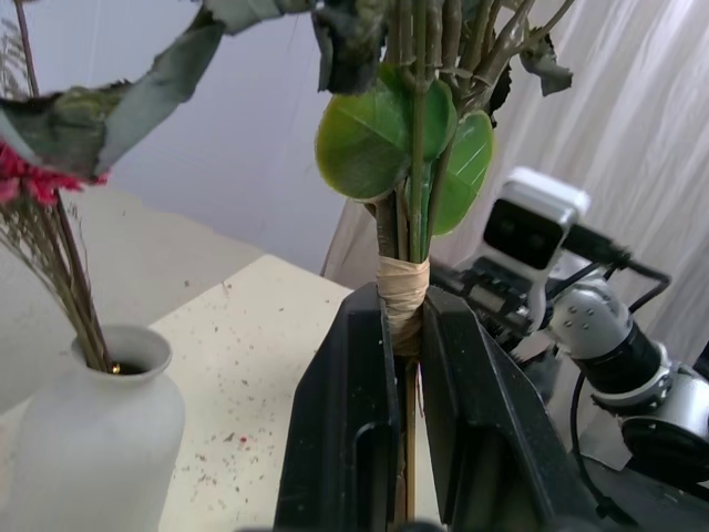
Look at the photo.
<question>What's the depth of the spot at (x=444, y=490) in this frame?</question>
<answer>3 inches.</answer>
<question>How much farther from the camera is the spot at (x=64, y=420) than the spot at (x=70, y=113)?</question>
<answer>5 inches.</answer>
<question>Could you estimate how far the spot at (x=346, y=164) is from the camera?</question>
<answer>3 inches.</answer>
<question>Ranking the spot at (x=451, y=149) and the spot at (x=24, y=365) by distance from the camera, which comes out farther?</question>
<answer>The spot at (x=24, y=365).</answer>
<question>Need depth of the spot at (x=495, y=358) from the camera.</question>
<answer>3 inches.</answer>
<question>Quick check: how far is the spot at (x=64, y=420) from the spot at (x=24, y=365)?</question>
<answer>8 inches.</answer>
<question>Could you work out the distance between the spot at (x=346, y=164) and the spot at (x=70, y=113)?</question>
<answer>2 inches.</answer>
